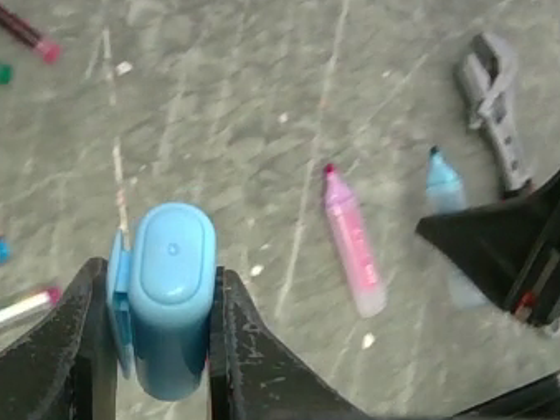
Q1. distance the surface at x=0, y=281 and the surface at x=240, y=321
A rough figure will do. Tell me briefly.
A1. roughly 26 cm

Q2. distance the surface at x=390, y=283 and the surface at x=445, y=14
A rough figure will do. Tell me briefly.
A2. roughly 21 cm

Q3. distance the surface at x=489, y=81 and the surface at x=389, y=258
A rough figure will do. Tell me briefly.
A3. roughly 16 cm

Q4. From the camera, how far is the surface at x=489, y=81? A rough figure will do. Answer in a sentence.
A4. The camera is 55 cm from the surface at x=489, y=81.

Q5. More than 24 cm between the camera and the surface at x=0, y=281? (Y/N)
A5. Y

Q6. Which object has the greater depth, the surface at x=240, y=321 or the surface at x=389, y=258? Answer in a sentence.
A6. The surface at x=389, y=258 lies farther out.

